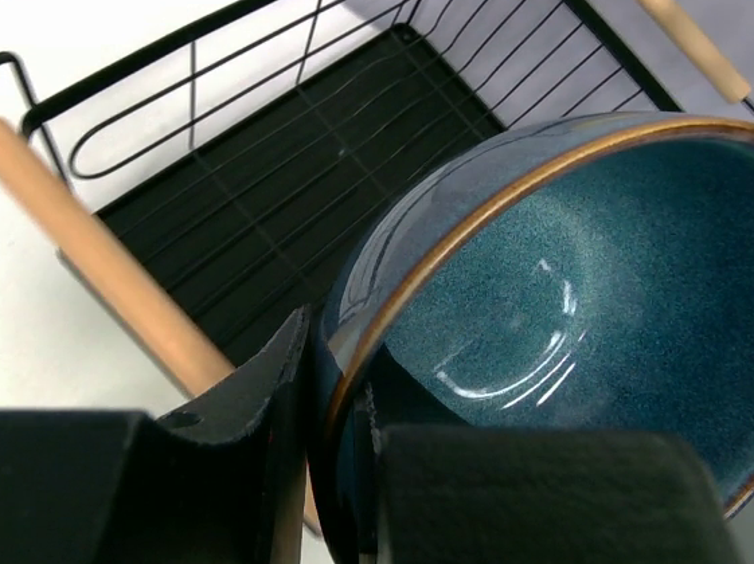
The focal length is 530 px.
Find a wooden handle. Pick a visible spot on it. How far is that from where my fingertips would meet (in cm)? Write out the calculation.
Where the fingertips would meet: pixel (336, 325), depth ≈ 14.9 cm
Wooden handle: pixel (90, 253), depth ≈ 20.5 cm
Forward = object depth − fingertip depth = 20.5 − 14.9 = 5.6 cm
Right of the fingertips ≈ -9.9 cm
Down from the fingertips ≈ -2.1 cm
Total distance = √(forward² + right² + down²) = √(5.6² + (-9.9)² + (-2.1)²) = 11.6 cm
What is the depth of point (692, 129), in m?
0.098
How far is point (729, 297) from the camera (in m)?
0.154
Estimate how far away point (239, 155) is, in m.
0.457
